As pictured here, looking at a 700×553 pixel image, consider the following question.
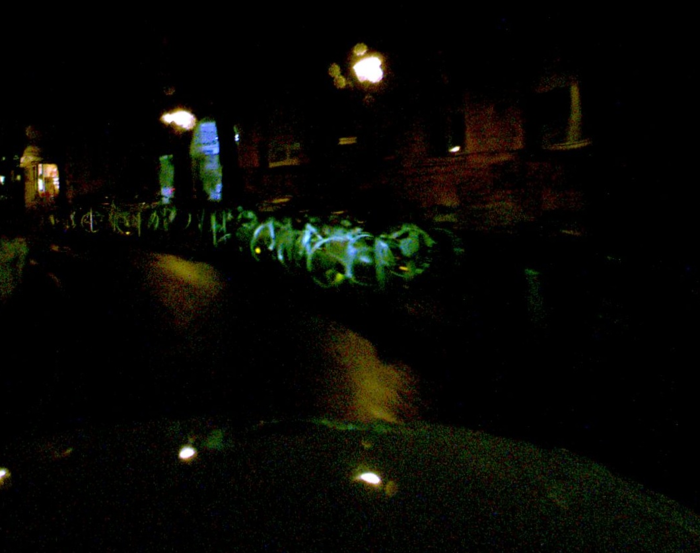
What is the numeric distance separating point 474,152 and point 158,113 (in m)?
14.9

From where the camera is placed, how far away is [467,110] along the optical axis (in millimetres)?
14113

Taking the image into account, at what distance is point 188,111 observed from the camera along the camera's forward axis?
2240 cm

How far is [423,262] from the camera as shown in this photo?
30.4 feet

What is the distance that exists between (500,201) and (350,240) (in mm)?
5708

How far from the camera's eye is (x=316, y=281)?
9.04m

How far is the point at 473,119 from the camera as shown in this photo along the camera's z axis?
14.0 m

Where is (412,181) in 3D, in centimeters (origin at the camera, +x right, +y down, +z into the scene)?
(151, -226, 1576)

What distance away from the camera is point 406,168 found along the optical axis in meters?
15.8

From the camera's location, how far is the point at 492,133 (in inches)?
528

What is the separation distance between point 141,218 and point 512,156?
9.95 metres

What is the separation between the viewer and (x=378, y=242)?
8736 millimetres

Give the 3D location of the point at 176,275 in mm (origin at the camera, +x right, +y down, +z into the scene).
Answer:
(-2771, 26, 10201)

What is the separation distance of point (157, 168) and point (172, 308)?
18.7 meters

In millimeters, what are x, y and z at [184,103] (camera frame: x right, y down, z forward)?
(-5953, -6135, 22255)

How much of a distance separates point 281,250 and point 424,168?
6.49m

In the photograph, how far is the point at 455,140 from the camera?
1486cm
